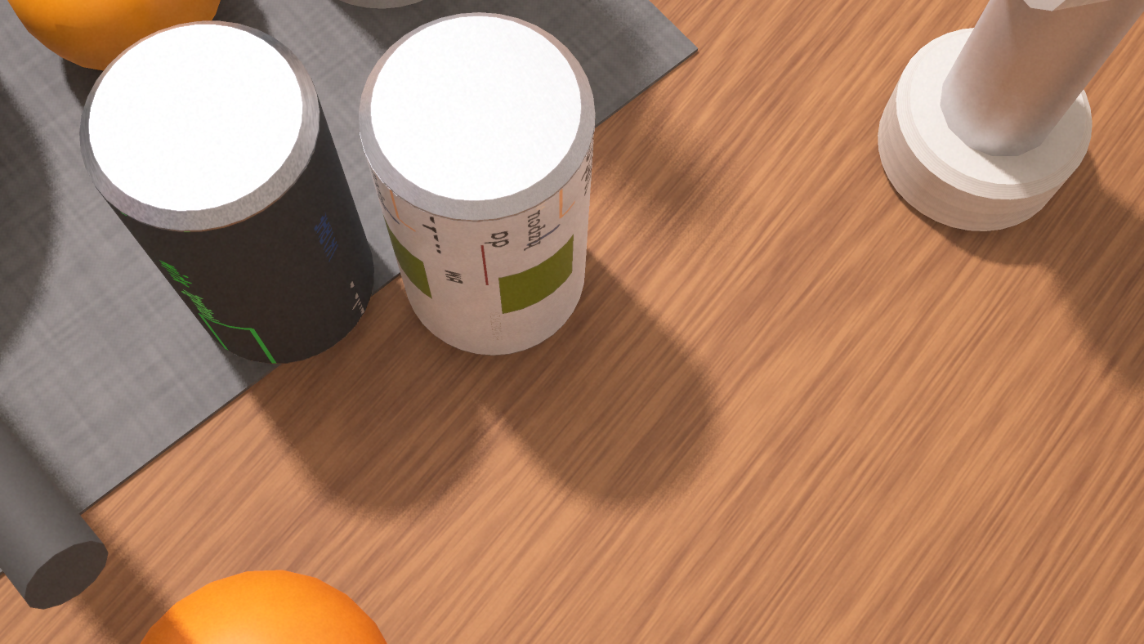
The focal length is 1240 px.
Q1. If you measured from the camera, would the surface at 409,111 or the surface at 618,92 be closer?
[A] the surface at 409,111
[B] the surface at 618,92
A1. A

Q2. If you measured from the camera, would the surface at 159,205 or the surface at 953,9 be closer?
[A] the surface at 159,205
[B] the surface at 953,9
A2. A

Q3. Let me know whether the surface at 230,95 is farther from the camera than 20 cm.
[A] Yes
[B] No
A3. A

Q4. what is distance of the can near 483,176 to the camera
[A] 56 cm
[B] 33 cm
A4. B

Q5. How far is the can near 483,176 to the surface at 230,95?
[A] 5 cm
[B] 7 cm
A5. B

Q6. what's the real distance the surface at 159,205 to the surface at 472,188
[A] 8 cm
[B] 83 cm
[C] 18 cm
[D] 38 cm
A6. A

Q7. how far is it the surface at 409,111 to the surface at 953,9
[A] 53 cm
[B] 27 cm
A7. B

